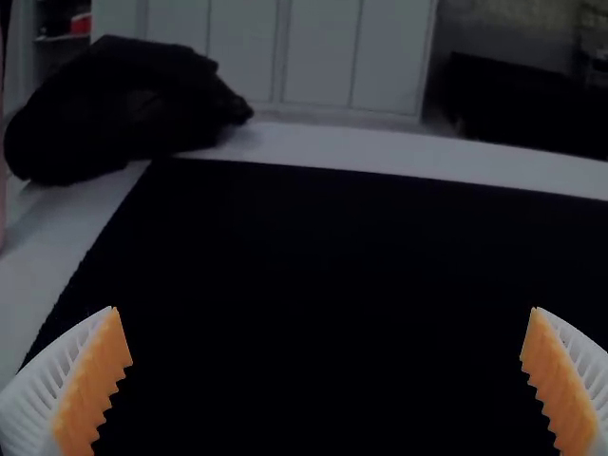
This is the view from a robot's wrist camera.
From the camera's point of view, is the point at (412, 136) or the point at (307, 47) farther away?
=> The point at (307, 47).
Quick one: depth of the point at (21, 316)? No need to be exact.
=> Roughly 0.5 m.
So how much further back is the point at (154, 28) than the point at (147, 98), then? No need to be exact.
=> Roughly 2.4 m.
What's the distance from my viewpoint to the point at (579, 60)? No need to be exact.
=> Roughly 3.7 m.
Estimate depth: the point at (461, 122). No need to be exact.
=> Roughly 3.4 m.
